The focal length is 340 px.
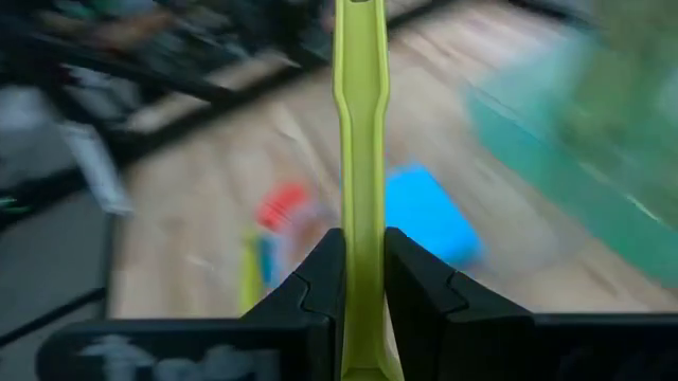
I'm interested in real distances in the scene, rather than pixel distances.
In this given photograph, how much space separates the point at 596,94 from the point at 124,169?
0.638 m

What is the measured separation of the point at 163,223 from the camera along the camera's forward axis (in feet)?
1.498

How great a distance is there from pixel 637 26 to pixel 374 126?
23.4 centimetres

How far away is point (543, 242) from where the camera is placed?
29.6 cm

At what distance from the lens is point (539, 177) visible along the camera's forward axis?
0.330m

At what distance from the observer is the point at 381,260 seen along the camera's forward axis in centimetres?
10.2

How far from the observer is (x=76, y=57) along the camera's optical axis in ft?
1.626

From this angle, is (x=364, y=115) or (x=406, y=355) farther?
(x=364, y=115)

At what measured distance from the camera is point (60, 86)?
1.675 ft

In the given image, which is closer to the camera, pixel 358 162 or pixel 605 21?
pixel 358 162

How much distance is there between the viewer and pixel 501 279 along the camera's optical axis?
28.8 centimetres

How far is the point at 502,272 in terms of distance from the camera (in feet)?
0.955

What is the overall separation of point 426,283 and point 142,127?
673 millimetres

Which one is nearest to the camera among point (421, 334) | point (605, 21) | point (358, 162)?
point (421, 334)

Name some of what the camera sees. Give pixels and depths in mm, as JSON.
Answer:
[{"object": "yellow brush", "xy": [360, 159], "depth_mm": 112}]

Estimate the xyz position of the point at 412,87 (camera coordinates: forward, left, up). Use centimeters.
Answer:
(48.9, -10.4, 14.6)

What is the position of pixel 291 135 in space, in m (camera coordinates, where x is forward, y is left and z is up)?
(0.497, 0.068, 0.078)

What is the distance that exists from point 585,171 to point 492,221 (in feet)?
0.282
